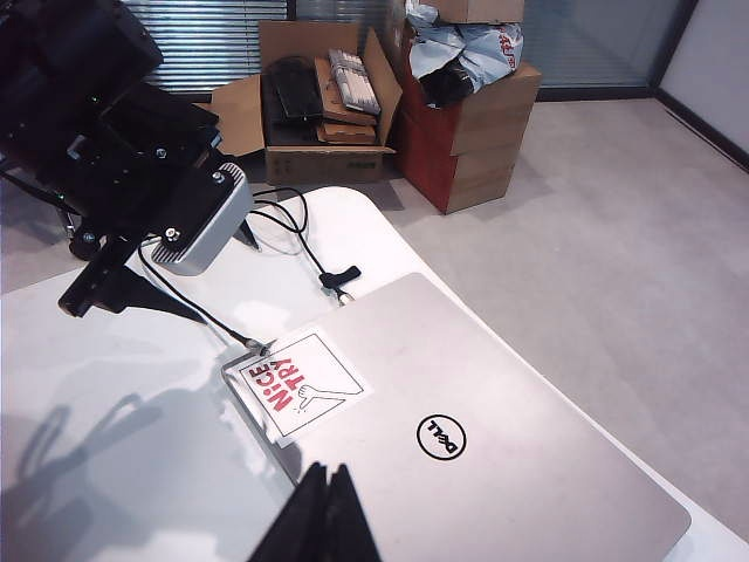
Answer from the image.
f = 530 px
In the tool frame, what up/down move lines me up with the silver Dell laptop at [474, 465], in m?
It's 0.259 m down.
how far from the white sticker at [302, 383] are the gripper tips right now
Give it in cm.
My estimate: 36.8 cm.
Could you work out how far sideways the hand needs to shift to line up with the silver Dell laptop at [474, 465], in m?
It comes to 0.077 m right.
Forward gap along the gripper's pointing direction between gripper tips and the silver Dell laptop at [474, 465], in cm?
Still 21.8 cm.
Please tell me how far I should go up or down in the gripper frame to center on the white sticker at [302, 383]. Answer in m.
You'd move 0.232 m down.
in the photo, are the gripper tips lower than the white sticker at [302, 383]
Yes.
